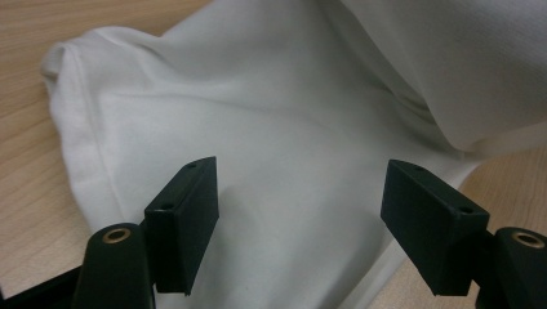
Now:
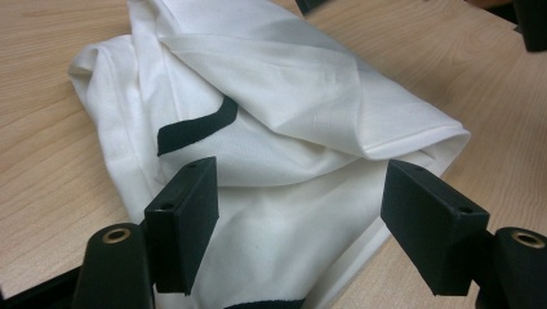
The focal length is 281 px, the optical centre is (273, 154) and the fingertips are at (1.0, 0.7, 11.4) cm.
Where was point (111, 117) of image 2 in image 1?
[78, 130]
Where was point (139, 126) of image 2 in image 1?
[113, 139]
